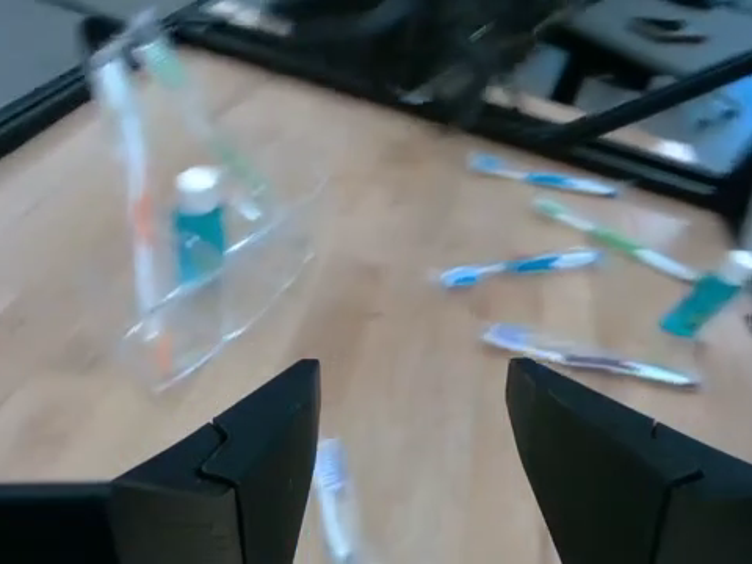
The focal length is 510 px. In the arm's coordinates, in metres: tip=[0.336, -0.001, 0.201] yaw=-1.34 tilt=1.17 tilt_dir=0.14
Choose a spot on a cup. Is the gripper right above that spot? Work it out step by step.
Cup: pixel (196, 298)
Where the gripper would land: below the image
Error right in the image ≈ -0.094 m
Error up in the image ≈ 0.197 m
Image right, in the arm's axes = (cos(yaw), sin(yaw)) = (cos(-1.34), sin(-1.34)) = (0.229, -0.973)
Image up, in the arm's axes = (-sin(yaw), cos(yaw)) = (0.973, 0.229)
Move = error right × image right + error up × image up = -0.094 × (0.229, -0.973) + 0.197 × (0.973, 0.229) = (0.170, 0.137) m
New position = tip + move = (0.336, -0.001) + (0.170, 0.137) = (0.506, 0.136) m
Distance to move = √(0.170² + 0.137²) = 0.218 m
Lined up (within 0.02 m)? 0.218 ≥ 0.02, so no
